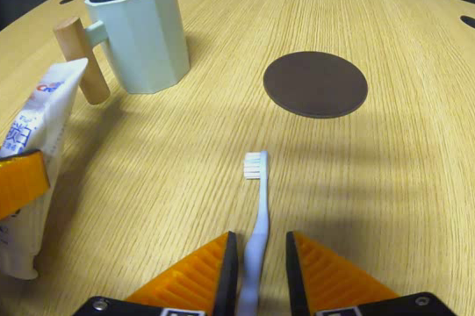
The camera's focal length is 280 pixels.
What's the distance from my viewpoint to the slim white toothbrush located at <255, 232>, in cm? 13.7 centimetres
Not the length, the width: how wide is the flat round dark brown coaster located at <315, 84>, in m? 0.087 metres
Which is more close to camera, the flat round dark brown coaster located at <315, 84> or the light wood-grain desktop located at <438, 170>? the light wood-grain desktop
